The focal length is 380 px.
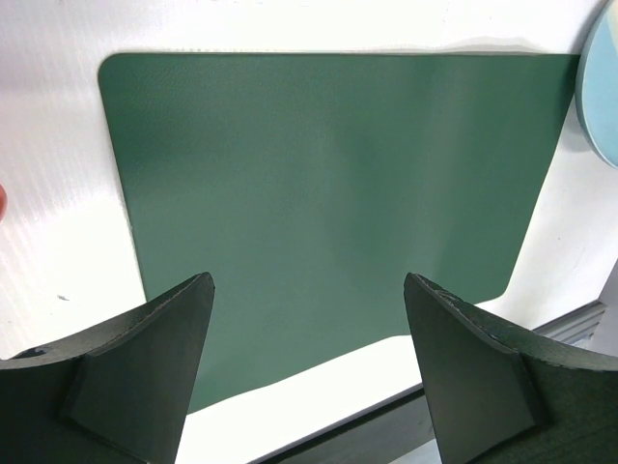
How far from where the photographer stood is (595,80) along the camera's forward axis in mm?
382

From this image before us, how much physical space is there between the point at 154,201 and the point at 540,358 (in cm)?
23.3

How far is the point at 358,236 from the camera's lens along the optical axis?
0.344 m

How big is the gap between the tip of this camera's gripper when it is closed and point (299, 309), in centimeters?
20.9

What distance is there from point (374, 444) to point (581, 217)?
1.446 ft

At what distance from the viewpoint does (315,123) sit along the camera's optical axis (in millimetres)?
273

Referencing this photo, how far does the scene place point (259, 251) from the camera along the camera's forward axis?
30.4cm

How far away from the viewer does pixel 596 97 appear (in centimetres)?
39.6

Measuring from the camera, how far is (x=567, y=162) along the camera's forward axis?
449 millimetres

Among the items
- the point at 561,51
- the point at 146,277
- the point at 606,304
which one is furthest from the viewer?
the point at 606,304

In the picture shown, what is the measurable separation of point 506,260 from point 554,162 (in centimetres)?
13.0

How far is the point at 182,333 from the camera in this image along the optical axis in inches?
4.64

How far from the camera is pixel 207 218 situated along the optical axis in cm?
27.0

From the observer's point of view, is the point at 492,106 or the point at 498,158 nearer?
the point at 492,106

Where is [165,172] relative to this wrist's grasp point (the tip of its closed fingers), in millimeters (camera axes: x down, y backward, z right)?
(-64, -93, -87)

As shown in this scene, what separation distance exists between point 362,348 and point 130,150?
317 mm

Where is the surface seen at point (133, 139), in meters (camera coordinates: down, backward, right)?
(-0.063, -0.225, -0.101)

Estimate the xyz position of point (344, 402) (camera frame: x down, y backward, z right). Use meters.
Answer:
(0.193, -0.465, 0.050)

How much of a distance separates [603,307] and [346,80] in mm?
779

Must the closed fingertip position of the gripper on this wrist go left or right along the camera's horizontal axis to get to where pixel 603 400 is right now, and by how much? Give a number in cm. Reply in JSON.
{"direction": "right", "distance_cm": 4.1}

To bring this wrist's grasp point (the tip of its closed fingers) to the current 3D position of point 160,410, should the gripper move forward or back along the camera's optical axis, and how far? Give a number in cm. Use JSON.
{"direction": "back", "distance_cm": 4.7}

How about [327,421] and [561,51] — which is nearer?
[561,51]

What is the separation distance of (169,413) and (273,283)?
0.218 m

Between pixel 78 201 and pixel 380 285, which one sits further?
pixel 380 285

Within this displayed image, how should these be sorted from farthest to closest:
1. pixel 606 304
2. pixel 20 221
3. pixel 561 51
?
pixel 606 304 > pixel 561 51 > pixel 20 221

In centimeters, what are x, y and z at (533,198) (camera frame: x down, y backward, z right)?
(-5.6, -44.6, 27.6)

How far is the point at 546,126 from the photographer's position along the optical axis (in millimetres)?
394
